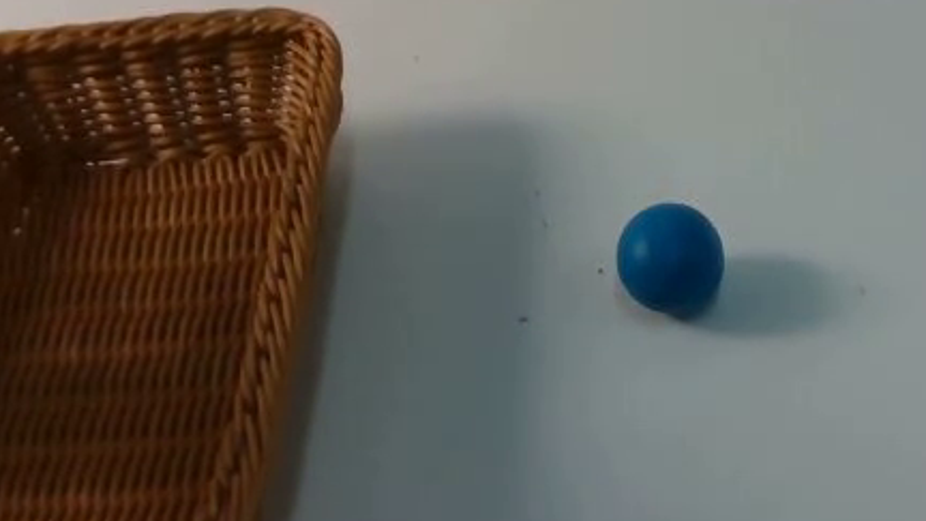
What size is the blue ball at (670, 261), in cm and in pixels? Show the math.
True size ≈ 4.2 cm
Edge pixels: (670, 204), (670, 314)
Size in the image = 314 - 204 = 110 px
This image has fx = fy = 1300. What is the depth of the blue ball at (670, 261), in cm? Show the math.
Distance = focal length × true size / size in the image = 1300 × 4.2 / 110 = 49.6 cm
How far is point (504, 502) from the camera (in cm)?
47.9
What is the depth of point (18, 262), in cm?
57.9
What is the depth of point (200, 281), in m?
0.55
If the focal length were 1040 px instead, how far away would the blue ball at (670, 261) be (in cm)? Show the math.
Distance = focal length × true size / size in the image = 1040 × 4.2 / 110 = 39.7 cm
